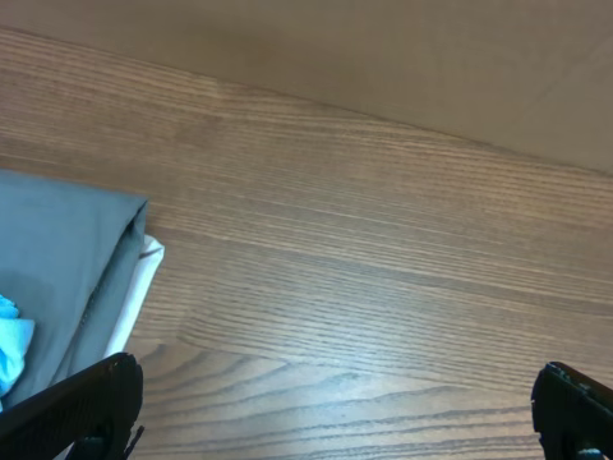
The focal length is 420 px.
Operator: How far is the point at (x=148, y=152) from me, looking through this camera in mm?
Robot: From where the picture was taken, the point at (x=148, y=152) is about 374 millimetres away.
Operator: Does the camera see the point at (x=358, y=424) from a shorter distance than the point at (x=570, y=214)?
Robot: yes
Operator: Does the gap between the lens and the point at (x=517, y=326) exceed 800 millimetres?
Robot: no
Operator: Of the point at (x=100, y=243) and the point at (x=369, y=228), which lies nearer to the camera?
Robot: Between the point at (x=100, y=243) and the point at (x=369, y=228), the one that comes first in depth is the point at (x=100, y=243).
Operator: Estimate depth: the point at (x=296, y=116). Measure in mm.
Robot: From the viewpoint of this photo, the point at (x=296, y=116) is 414 millimetres away.
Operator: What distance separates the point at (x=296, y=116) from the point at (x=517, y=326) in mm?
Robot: The estimated distance from the point at (x=517, y=326) to the point at (x=296, y=116) is 288 millimetres.
